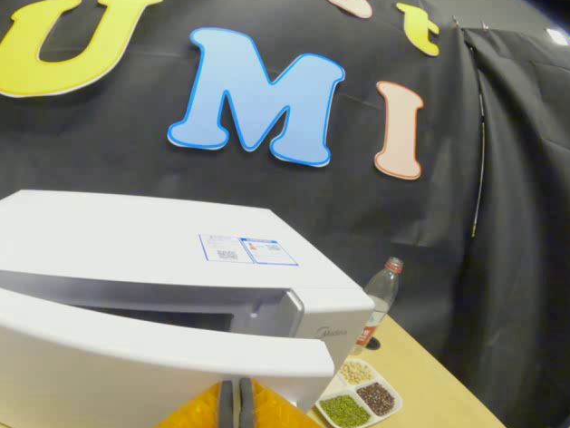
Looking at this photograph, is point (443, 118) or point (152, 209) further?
point (443, 118)

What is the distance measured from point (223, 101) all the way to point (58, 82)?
1.063 feet

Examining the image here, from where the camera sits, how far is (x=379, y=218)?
2.449 ft

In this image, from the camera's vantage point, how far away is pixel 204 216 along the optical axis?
0.373 metres

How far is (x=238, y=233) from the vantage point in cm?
33.3

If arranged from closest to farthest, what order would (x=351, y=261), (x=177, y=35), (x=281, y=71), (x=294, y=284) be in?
(x=294, y=284)
(x=177, y=35)
(x=281, y=71)
(x=351, y=261)

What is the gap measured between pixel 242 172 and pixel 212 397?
1.671 feet

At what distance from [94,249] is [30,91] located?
430 mm

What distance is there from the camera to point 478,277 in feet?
2.570

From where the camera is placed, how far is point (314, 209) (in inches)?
26.25

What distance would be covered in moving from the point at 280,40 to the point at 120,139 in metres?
0.415

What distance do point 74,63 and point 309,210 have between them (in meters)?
0.608

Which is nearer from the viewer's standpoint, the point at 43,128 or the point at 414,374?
the point at 43,128

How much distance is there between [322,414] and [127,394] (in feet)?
1.244

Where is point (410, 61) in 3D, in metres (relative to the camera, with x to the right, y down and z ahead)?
(0.406, -0.537, 0.710)

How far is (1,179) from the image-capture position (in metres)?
0.328

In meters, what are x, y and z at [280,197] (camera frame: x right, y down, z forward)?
(-0.009, -0.041, 0.623)

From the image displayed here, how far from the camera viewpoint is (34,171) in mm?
366

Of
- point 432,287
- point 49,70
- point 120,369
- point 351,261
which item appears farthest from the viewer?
point 432,287

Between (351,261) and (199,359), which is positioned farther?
(351,261)

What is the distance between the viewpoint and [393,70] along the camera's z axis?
683 mm

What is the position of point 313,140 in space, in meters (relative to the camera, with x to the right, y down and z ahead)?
(0.068, -0.187, 0.627)

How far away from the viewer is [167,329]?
0.432 ft
